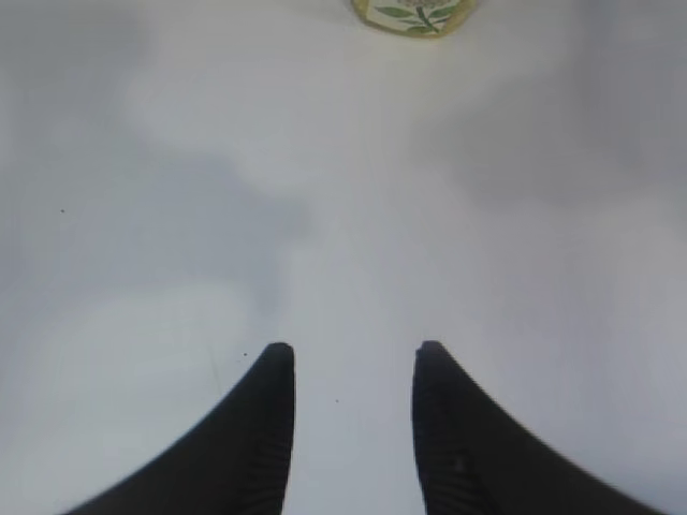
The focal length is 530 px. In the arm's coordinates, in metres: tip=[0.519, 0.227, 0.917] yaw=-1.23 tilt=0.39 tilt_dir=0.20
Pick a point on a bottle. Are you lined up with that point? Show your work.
Bottle: at (415, 18)
Spot straight below the gripper: (332, 305)
Gap right in the picture ≈ 0.038 m
Gap up in the picture ≈ 0.139 m
Picture right, in the arm's axes = (cos(yaw), sin(yaw)) = (cos(-1.23), sin(-1.23)) = (0.334, -0.942)
Picture up, in the arm's axes = (-sin(yaw), cos(yaw)) = (0.942, 0.334)
Move = gap right · picture right + gap up · picture up = 0.038 · (0.334, -0.942) + 0.139 · (0.942, 0.334) = (0.144, 0.011) m
Goal = tip + move = (0.519, 0.227) + (0.144, 0.011) = (0.663, 0.238) m
Distance to move = √(0.144² + 0.011²) = 0.144 m
Lined up (within 0.02 m)? 0.144 ≥ 0.02, so no
